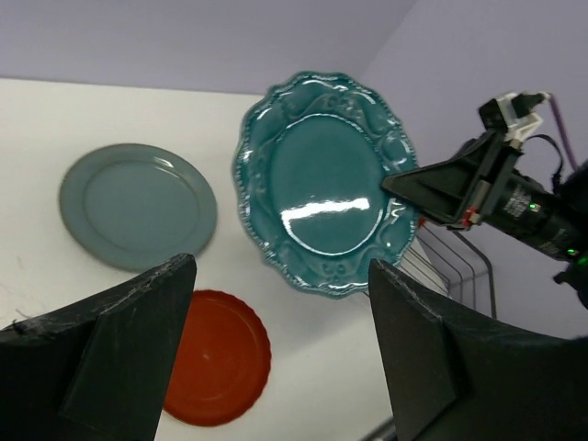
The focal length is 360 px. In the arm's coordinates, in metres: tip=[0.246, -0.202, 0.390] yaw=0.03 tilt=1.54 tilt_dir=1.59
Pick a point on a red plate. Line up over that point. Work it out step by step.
Red plate: at (223, 360)
Going straight down, the gripper lands at: (134, 409)
Offset right in the image ≈ 0.098 m
Offset up in the image ≈ 0.069 m
Image right, in the arm's axes = (cos(yaw), sin(yaw)) = (cos(0.03), sin(0.03)) = (1.000, 0.030)
Image up, in the arm's axes = (-sin(yaw), cos(yaw)) = (-0.030, 1.000)
Move = offset right × image right + offset up × image up = 0.098 × (1.000, 0.030) + 0.069 × (-0.030, 1.000) = (0.096, 0.072) m
New position = tip + move = (0.246, -0.202) + (0.096, 0.072) = (0.342, -0.130) m
Distance to move = √(0.096² + 0.072²) = 0.120 m
Already lined up (within 0.02 m)? 0.120 ≥ 0.02, so no
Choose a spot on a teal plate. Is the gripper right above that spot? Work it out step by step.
Teal plate: at (322, 142)
Going straight down, the gripper lands at: (134, 409)
Offset right in the image ≈ 0.070 m
Offset up in the image ≈ 0.184 m
Image right, in the arm's axes = (cos(yaw), sin(yaw)) = (cos(0.03), sin(0.03)) = (1.000, 0.030)
Image up, in the arm's axes = (-sin(yaw), cos(yaw)) = (-0.030, 1.000)
Move = offset right × image right + offset up × image up = 0.070 × (1.000, 0.030) + 0.184 × (-0.030, 1.000) = (0.064, 0.186) m
New position = tip + move = (0.246, -0.202) + (0.064, 0.186) = (0.310, -0.016) m
Distance to move = √(0.064² + 0.186²) = 0.197 m
Lined up (within 0.02 m)? 0.197 ≥ 0.02, so no
